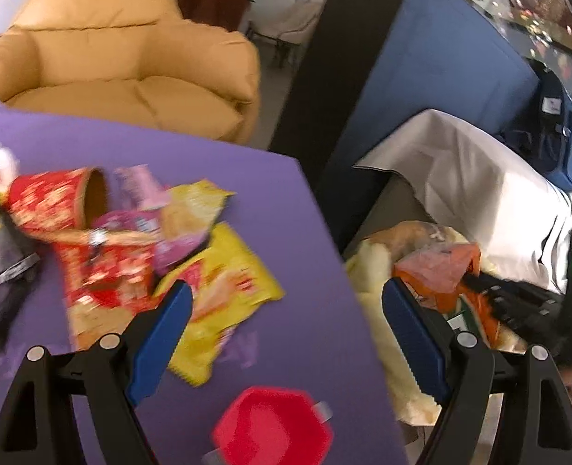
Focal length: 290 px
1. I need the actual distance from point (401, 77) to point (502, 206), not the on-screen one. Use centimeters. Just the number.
31.6
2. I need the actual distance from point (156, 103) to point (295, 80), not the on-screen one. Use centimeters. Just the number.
55.8
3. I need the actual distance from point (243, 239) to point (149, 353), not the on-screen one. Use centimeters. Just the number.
20.4
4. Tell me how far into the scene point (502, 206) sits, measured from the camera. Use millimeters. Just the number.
390
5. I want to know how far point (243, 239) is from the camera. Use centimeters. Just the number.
27.7
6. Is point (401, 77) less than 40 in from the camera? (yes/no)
Yes
